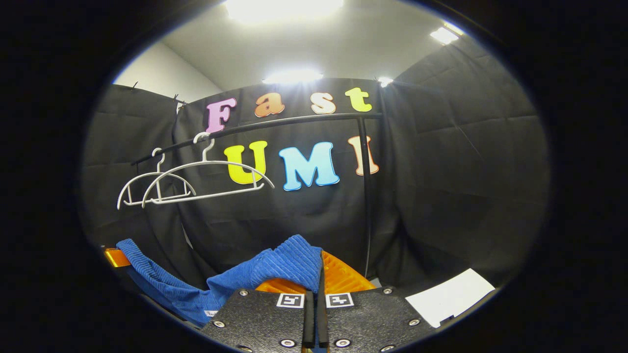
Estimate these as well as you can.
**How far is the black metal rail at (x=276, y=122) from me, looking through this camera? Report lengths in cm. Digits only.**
37

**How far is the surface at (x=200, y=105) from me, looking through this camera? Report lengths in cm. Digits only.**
99

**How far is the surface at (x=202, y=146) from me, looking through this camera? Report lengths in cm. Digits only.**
100

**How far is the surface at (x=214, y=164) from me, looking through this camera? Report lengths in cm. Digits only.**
102

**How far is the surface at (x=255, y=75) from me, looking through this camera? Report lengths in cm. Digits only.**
236

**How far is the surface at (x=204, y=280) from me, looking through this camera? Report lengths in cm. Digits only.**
79

